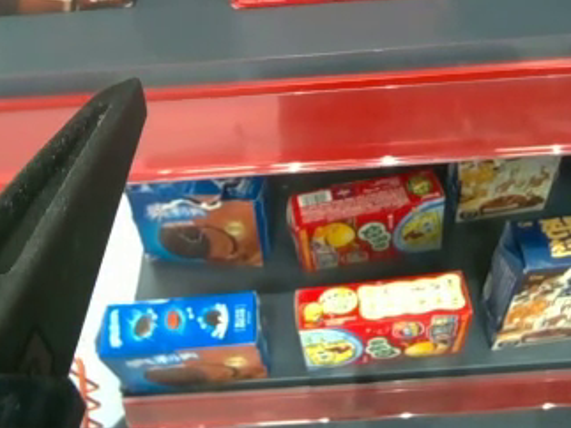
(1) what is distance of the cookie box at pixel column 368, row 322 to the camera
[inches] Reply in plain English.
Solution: About 18.6 inches.
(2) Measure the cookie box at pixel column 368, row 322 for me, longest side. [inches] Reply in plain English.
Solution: Roughly 5.6 inches.
